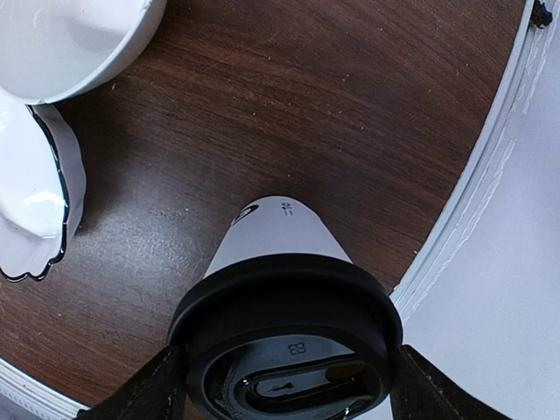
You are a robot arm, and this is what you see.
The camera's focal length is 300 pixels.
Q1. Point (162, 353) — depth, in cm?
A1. Roughly 8.2 centimeters from the viewpoint.

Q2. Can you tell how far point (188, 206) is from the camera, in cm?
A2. Looks like 19.1 centimeters.

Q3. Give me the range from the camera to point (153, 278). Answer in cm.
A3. Around 20.7 centimeters.

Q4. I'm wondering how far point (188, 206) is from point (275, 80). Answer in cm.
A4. Roughly 9.9 centimeters in a straight line.

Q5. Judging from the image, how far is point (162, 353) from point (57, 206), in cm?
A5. 16.2 centimeters

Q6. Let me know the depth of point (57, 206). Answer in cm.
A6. Close to 17.2 centimeters.

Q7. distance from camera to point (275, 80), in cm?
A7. Looks like 16.8 centimeters.

